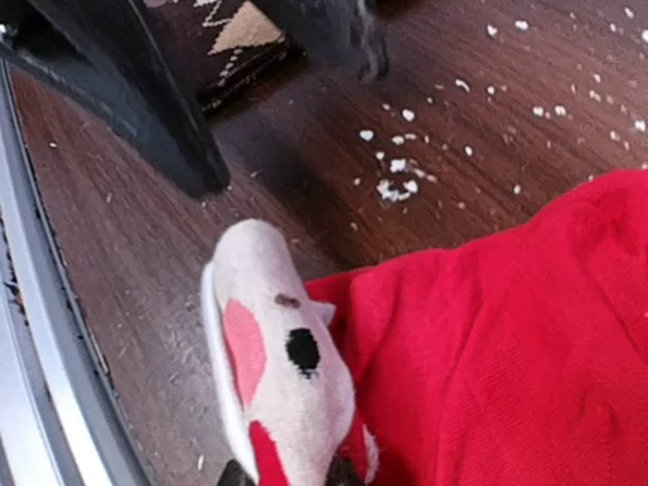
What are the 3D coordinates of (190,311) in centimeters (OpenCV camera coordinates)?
(-3.7, 2.0, 13.8)

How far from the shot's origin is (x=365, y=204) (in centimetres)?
13.2

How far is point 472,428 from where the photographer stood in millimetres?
86

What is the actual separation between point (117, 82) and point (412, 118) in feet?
0.275

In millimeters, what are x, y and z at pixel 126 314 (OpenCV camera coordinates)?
(-60, 23, 146)

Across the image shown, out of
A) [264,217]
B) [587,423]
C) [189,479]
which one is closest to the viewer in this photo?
[587,423]

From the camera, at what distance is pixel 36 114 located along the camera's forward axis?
22.6 centimetres

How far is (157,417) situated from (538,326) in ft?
0.320

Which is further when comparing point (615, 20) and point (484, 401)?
point (615, 20)

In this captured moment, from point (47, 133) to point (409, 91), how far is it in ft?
0.558

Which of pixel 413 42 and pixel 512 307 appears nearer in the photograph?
pixel 512 307

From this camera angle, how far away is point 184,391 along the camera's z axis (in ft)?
0.418

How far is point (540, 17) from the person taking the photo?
137 mm

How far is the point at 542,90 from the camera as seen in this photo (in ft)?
0.416

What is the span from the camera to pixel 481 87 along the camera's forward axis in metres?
0.134

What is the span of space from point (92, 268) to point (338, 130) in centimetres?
9.4

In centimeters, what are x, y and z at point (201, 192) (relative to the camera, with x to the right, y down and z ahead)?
(-2.4, -1.0, 9.7)

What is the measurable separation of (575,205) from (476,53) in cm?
6.4

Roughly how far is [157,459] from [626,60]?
6.61 inches

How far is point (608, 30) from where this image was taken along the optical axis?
0.126 metres

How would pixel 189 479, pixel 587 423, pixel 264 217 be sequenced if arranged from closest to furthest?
pixel 587 423, pixel 189 479, pixel 264 217

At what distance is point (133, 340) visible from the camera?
141 millimetres

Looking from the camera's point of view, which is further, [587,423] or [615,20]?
[615,20]
